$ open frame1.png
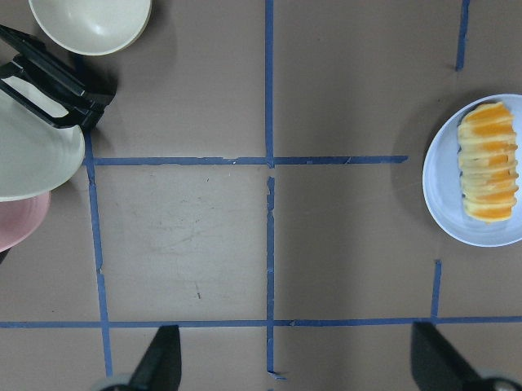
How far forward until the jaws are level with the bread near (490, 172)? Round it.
0.32 meters
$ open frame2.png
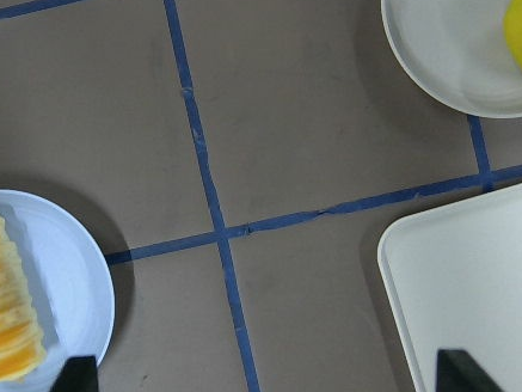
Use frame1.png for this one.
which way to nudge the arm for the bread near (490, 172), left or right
right
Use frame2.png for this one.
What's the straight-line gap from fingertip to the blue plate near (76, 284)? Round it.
0.37 meters
